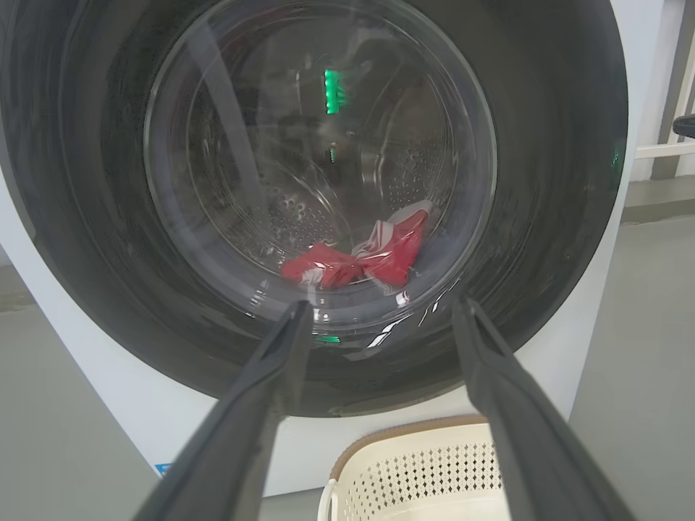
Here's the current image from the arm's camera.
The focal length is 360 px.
depth at point <224, 201>: 40 cm
sensor-to-point <190, 352> distance: 36 cm
measured depth of point <685, 212>: 119 cm
camera depth of point <544, 176>: 29 cm
point <236, 213> vs point <158, 285> closest: point <158, 285>
point <473, 260> distance from lens: 35 cm
